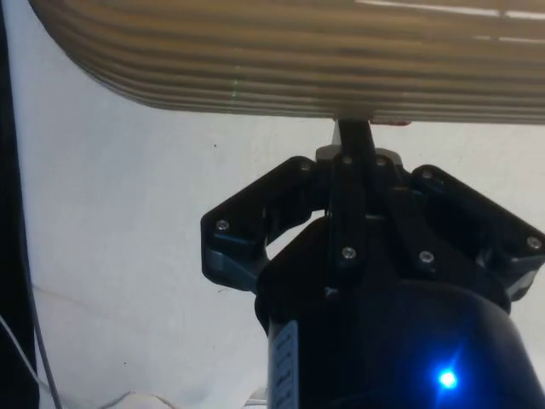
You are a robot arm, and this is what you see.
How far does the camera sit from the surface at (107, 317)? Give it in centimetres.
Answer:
Approximately 68.0 centimetres.
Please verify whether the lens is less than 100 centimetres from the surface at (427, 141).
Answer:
Yes.
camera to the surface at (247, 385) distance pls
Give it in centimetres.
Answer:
Approximately 80.2 centimetres.
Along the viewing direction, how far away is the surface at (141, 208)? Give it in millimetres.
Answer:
Approximately 556 millimetres.
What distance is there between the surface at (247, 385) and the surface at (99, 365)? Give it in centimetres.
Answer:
Approximately 22.1 centimetres.
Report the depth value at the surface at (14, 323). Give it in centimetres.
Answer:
Approximately 68.3 centimetres.
